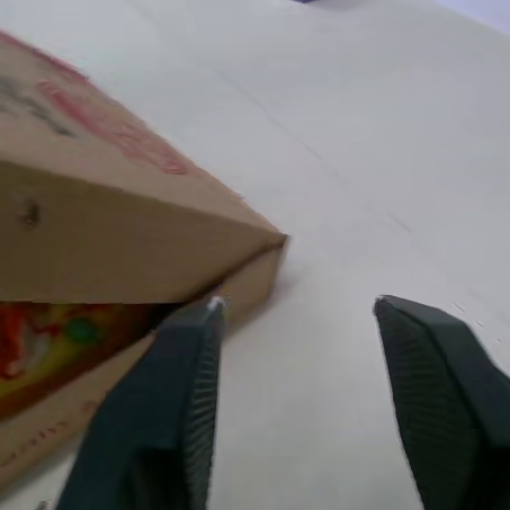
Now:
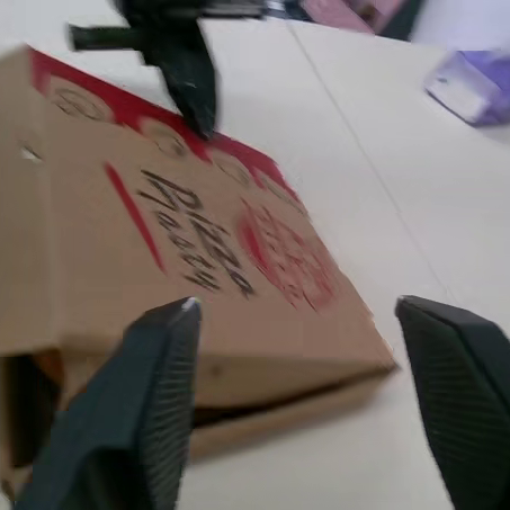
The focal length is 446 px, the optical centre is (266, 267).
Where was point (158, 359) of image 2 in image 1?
on the gripper
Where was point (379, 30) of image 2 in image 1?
out of view
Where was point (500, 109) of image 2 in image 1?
out of view
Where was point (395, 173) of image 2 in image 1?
[227, 69]
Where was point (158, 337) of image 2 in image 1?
on the gripper
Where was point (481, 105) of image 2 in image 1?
out of view
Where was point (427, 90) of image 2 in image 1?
out of view
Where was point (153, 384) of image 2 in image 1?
on the gripper
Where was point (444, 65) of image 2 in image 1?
out of view
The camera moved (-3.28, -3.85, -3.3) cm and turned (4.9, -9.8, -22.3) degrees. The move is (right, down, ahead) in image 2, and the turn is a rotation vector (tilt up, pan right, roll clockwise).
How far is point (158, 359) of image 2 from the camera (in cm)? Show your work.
Match in image 1: it moves with the camera, so can't triangulate
Depth by eye ≈ 6.9 cm
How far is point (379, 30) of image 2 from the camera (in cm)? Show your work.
Match in image 1: out of view, so can't triangulate
Depth by eye ≈ 90.3 cm
